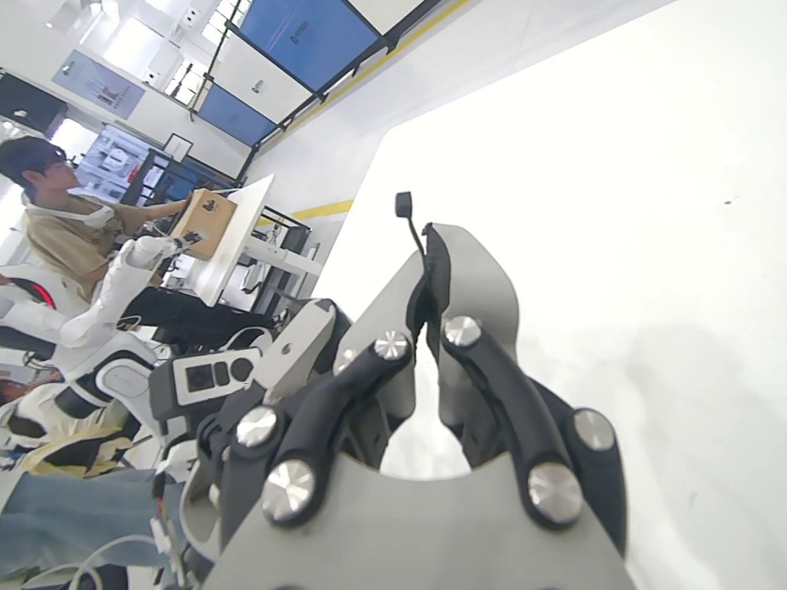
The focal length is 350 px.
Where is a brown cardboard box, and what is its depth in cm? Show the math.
Location: (208, 212)
Edges: (183, 213), (222, 234)
Span in the image = sqrt((222 - 183)^2 + (234 - 213)^2) = 44 px
Real span: about 17.8 cm
Distance from the camera = focal length * real span / span in the image = 350 * 17.8 / 44 = 141.6 cm
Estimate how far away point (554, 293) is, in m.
0.293
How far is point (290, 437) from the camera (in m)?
0.064
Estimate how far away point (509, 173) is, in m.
0.389
